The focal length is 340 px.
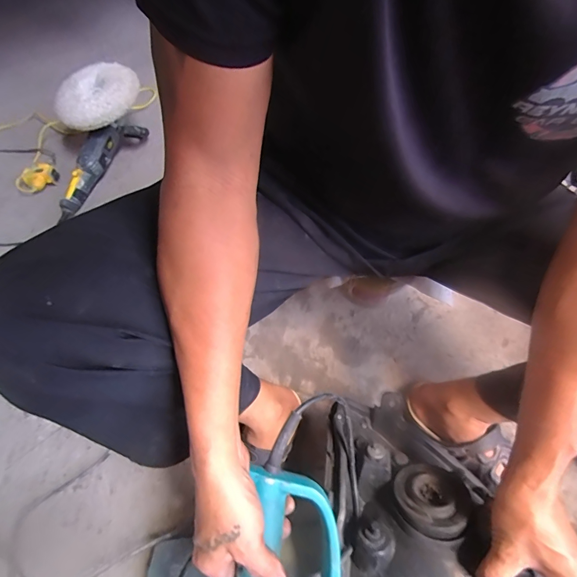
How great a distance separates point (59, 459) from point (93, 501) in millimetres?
100

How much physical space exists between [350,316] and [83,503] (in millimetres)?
589

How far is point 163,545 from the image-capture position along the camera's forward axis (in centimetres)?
51.1

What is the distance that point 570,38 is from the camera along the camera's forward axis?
6.66 inches

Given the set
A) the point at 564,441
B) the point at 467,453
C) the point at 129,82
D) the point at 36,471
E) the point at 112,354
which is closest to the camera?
the point at 112,354

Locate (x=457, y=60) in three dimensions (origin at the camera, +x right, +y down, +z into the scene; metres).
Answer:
(0.098, -0.132, 0.198)

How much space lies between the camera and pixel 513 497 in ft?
1.072

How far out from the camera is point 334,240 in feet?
1.392

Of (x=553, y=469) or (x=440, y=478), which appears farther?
(x=440, y=478)

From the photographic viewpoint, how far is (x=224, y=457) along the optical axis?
0.929 feet

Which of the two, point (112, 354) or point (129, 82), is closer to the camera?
point (112, 354)

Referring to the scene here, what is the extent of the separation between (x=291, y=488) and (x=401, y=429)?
8.58 inches

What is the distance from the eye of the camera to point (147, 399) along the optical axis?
32.9 centimetres

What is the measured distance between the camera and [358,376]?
668 millimetres

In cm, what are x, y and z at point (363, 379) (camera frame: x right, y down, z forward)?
(14.6, 17.7, 66.3)

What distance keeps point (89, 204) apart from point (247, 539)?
929 millimetres

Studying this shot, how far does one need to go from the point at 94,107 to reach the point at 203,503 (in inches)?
40.74

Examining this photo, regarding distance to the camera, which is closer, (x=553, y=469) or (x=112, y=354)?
(x=112, y=354)

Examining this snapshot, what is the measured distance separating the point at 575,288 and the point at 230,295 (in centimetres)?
29.6

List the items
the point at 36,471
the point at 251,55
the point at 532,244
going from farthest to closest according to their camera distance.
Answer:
the point at 36,471, the point at 532,244, the point at 251,55

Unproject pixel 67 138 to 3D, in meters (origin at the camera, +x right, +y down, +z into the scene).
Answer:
(-0.712, -0.482, 1.096)

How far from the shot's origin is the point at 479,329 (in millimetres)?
699

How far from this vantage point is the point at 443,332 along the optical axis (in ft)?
2.268
